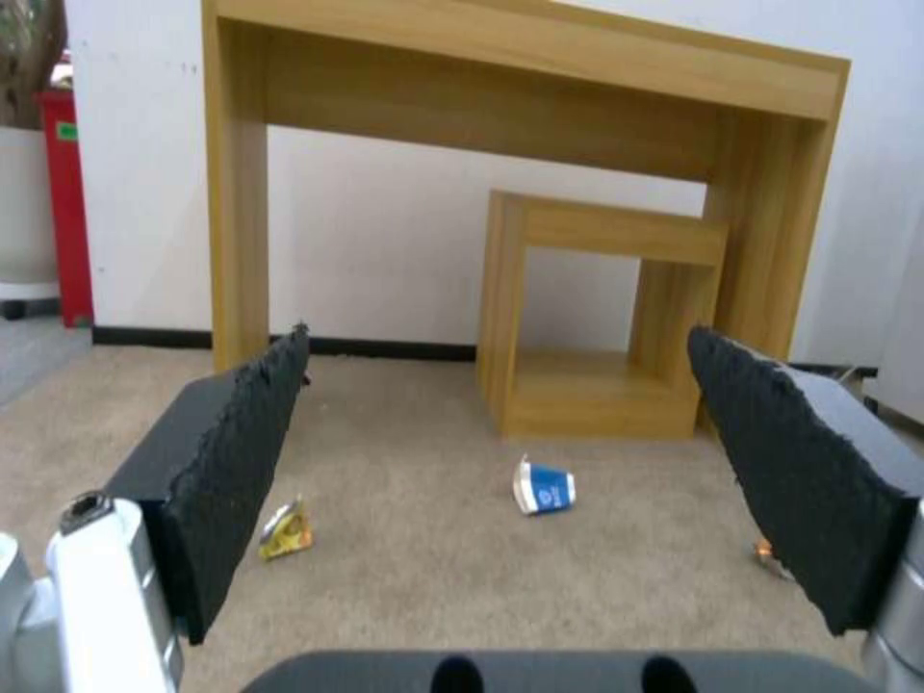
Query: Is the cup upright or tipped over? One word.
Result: tipped
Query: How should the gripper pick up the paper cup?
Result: Close gently around its sides so the thin wall doesn't get crushed.
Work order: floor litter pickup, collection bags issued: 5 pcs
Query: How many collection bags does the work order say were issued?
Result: 5 pcs
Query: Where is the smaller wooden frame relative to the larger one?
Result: under the larger frame
